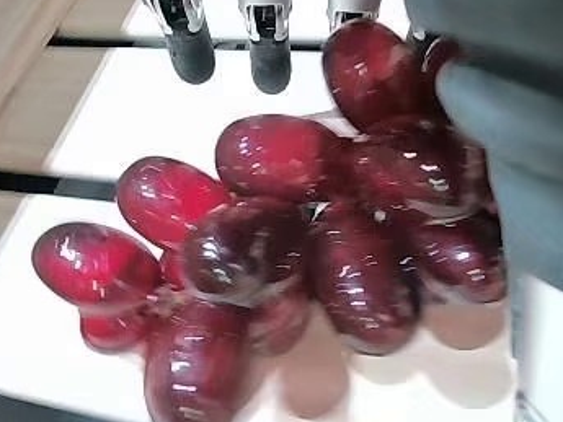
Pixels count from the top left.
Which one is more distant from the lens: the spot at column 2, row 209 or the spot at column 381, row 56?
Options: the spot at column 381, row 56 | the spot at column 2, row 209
the spot at column 2, row 209
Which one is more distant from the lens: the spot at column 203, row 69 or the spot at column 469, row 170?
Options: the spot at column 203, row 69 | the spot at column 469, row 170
the spot at column 203, row 69
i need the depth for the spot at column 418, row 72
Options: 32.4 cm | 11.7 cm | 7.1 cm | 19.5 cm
11.7 cm
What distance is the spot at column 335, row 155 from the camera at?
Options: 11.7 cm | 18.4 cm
11.7 cm
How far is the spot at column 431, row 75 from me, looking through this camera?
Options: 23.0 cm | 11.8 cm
11.8 cm
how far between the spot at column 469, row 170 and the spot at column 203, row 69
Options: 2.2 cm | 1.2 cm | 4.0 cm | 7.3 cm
7.3 cm
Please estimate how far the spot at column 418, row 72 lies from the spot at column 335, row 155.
2.8 cm.
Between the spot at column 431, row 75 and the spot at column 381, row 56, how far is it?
1.3 cm.
